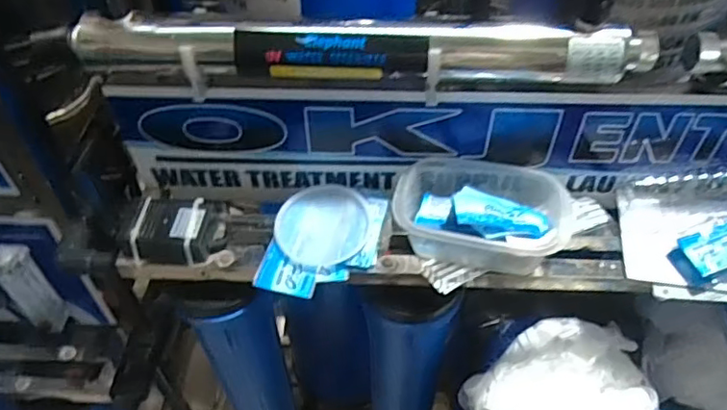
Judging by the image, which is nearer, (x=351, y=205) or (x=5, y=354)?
(x=351, y=205)

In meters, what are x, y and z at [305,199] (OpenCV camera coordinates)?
(-0.070, -0.006, 0.697)

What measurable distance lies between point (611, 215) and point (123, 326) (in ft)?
2.46

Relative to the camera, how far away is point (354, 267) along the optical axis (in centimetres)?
63.6

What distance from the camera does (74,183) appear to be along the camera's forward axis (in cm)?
72.9

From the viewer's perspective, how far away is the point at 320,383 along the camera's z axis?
1399 millimetres

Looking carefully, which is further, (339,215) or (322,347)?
(322,347)

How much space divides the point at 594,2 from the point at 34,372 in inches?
37.78

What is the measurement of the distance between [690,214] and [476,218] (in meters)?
0.26

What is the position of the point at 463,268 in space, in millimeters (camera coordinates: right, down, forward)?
(109, 68, 632)

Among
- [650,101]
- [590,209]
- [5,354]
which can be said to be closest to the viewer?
[650,101]

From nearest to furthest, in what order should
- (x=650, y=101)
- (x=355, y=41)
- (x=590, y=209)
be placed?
(x=355, y=41) < (x=650, y=101) < (x=590, y=209)

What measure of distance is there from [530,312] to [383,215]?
0.36 m

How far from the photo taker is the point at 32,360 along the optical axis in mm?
934

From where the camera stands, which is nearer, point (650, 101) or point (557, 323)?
point (650, 101)

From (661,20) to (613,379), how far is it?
43.0 cm

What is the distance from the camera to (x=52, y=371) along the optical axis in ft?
3.12

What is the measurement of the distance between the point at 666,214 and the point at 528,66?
0.25 m

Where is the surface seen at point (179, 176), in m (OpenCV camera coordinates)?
(-0.224, -0.035, 0.709)

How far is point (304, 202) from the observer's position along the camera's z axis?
2.280 feet

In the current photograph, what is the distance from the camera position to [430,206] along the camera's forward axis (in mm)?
664

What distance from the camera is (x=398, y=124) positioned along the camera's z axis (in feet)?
2.09

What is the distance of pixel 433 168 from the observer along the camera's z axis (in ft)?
2.21
